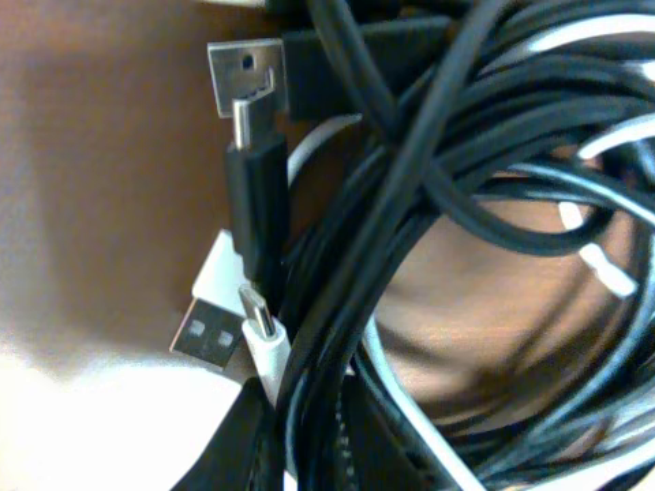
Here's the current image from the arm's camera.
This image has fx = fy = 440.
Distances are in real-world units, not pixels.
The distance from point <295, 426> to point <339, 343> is 17 mm.
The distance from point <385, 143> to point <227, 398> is 66 mm.
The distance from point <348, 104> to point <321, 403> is 54 mm.
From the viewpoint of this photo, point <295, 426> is 72 mm away.
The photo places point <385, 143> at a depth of 78 mm.
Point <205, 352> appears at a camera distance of 94 mm.
